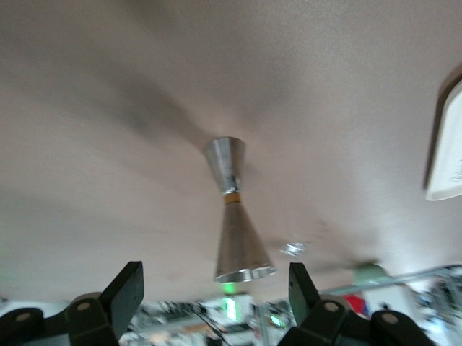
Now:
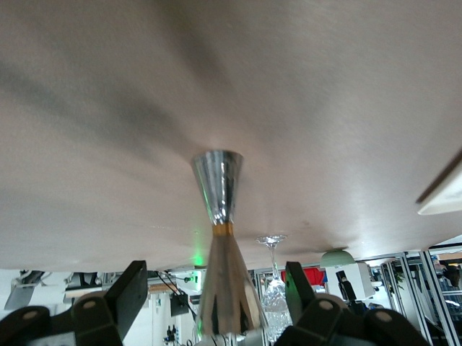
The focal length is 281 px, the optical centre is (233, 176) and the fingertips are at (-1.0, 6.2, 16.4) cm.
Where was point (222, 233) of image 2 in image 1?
[232, 201]
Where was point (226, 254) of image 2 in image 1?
[238, 221]
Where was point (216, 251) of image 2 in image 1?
[227, 221]
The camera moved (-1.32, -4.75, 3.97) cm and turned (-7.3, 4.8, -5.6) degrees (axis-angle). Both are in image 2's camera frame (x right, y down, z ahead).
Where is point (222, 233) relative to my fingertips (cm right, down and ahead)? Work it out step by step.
In image 1: (232, 201)
Lens distortion: small
With the camera's turn undone = (232, 201) rotated by (7.3, -4.8, 5.6) degrees = (208, 164)
Disparity in y = 164 - 233 = -69 px
Pixels from centre = 164 - 176 = -12 px
Depth = (focal length × move down - pixels from centre × move ahead) / disparity = (281 × (-4.75) - (-12) × 3.97) / (-69) = (-1334.75 - (-47.64)) / (-69) = -1287.11 / (-69) = 18.7 cm
Right of the camera = (x - centre x) × depth / focal length = (222 - 233) × 18.7 / 281 = -0.7 cm
Down from the camera = (y - centre y) × depth / focal length = (233 - 176) × 18.7 / 281 = 3.8 cm
From the fingertips = (right, down, depth) - fingertips = (-0.7, 3.8, 18.7) - (-1.0, 6.2, 16.4) = (0.3, -2.4, 2.3) cm
Between the fingers? no
